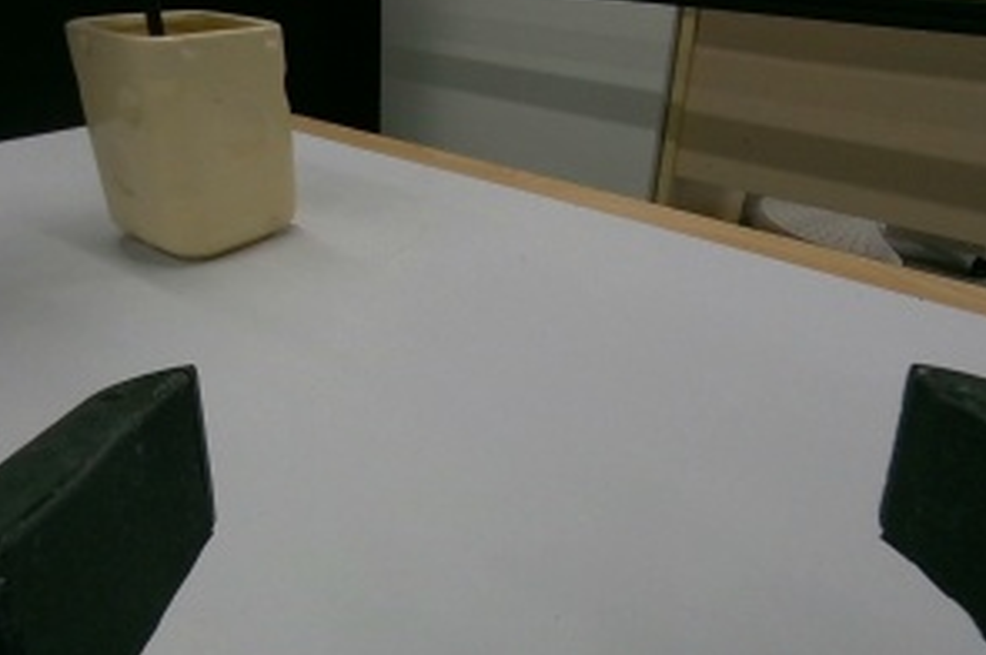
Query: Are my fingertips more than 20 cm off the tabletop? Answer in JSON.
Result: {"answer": false}
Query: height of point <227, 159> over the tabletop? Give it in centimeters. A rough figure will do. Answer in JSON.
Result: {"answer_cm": 5}
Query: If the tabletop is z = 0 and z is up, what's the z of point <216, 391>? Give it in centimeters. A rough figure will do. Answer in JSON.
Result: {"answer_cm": 0}
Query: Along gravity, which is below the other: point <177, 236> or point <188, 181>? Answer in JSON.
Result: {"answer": "point <177, 236>"}
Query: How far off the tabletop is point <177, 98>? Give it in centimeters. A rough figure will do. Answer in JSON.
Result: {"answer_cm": 8}
